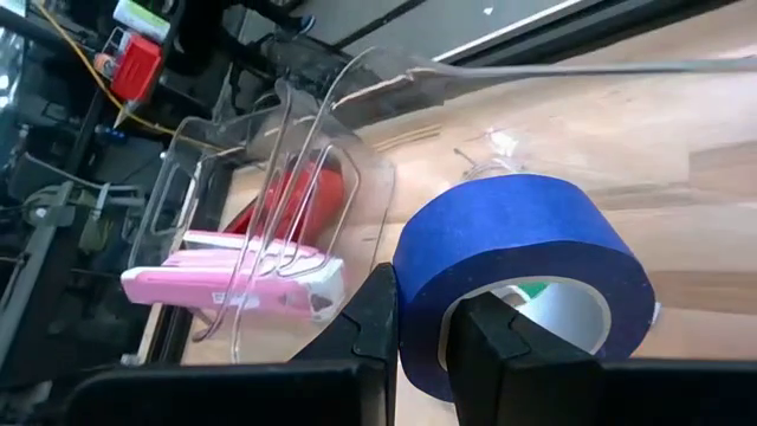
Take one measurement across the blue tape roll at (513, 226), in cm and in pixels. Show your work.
Real size ≈ 4.9 cm
Edge pixels: (400, 305), (629, 250)
Size in pixels = √((629 - 400)² + (305 - 250)²) = 236 px
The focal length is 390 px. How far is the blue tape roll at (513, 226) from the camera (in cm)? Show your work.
Depth = focal length × real size / size in pixels = 390 × 4.9 / 236 = 8.1 cm
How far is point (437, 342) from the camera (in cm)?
8.6
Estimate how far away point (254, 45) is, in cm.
301.0
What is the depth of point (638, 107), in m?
0.191
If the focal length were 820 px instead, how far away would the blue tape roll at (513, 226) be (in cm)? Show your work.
Depth = focal length × real size / size in pixels = 820 × 4.9 / 236 = 17.0 cm
